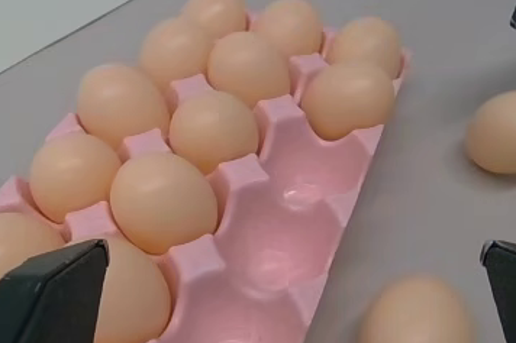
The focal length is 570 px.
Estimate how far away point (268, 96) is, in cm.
26.8
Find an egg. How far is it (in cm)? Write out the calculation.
Position in the image: (513, 130)
Edge pixels: (514, 91), (514, 172)
Apparent size = 172 - 91 = 81 px
True size ≈ 4.0 cm
Distance = focal length * true size / apparent size = 570 * 4.0 / 81 = 28.1 cm
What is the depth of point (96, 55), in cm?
34.8
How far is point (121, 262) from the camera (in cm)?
19.0
